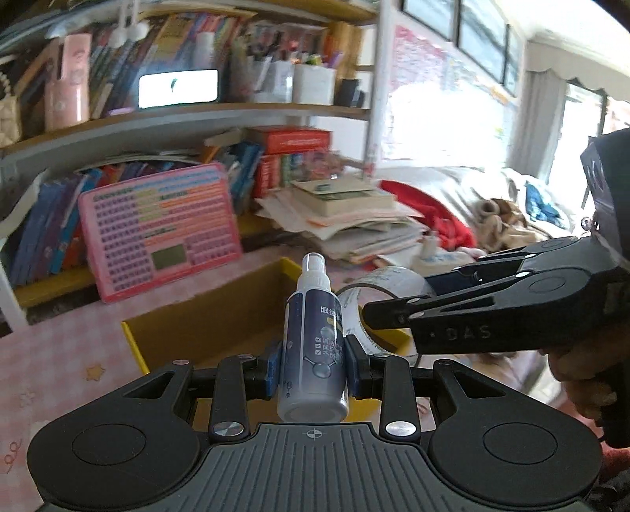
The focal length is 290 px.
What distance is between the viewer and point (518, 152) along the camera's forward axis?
270.2 cm

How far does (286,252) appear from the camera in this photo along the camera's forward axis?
677mm

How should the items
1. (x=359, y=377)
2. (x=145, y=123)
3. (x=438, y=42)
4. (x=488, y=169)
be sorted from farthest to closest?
1. (x=488, y=169)
2. (x=438, y=42)
3. (x=145, y=123)
4. (x=359, y=377)

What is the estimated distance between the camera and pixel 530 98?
7.459 ft

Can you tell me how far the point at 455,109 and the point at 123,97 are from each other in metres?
1.785

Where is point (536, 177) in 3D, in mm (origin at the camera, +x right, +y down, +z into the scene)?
(2671, -1144, 2690)

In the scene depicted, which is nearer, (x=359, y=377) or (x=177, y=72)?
(x=359, y=377)

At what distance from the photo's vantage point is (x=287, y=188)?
0.760m

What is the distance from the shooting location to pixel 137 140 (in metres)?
0.574

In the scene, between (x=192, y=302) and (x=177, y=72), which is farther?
(x=177, y=72)

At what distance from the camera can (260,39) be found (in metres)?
0.456

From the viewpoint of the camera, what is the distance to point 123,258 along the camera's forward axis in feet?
1.547

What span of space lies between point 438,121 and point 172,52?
1489 millimetres

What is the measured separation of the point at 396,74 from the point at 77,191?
1.302 meters

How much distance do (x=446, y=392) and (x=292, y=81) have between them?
2.141ft

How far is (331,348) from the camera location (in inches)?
5.09

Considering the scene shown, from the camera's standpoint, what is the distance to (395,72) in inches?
42.35

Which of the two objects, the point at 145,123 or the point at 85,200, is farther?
the point at 145,123

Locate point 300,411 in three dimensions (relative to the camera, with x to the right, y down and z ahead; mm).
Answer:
(-7, 58, 112)

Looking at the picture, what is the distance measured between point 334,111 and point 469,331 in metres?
0.699

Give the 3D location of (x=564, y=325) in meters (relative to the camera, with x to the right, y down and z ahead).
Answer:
(0.089, 0.019, 0.076)

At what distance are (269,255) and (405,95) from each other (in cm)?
110.0

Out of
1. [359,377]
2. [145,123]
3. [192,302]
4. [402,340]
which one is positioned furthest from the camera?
[145,123]
